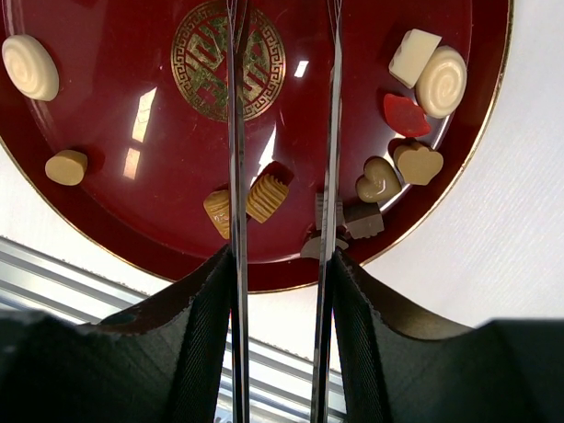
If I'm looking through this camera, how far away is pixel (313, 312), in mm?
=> In this image, the depth of pixel (313, 312) is roughly 287 mm.
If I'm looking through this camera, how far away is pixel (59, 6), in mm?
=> In this image, the depth of pixel (59, 6) is roughly 213 mm.
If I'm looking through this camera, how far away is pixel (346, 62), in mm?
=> In this image, the depth of pixel (346, 62) is roughly 208 mm.
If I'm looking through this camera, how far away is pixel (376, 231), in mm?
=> In this image, the depth of pixel (376, 231) is roughly 230 mm.
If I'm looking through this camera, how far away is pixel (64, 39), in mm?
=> In this image, the depth of pixel (64, 39) is roughly 220 mm.
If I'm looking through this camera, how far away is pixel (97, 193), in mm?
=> In this image, the depth of pixel (97, 193) is roughly 260 mm.
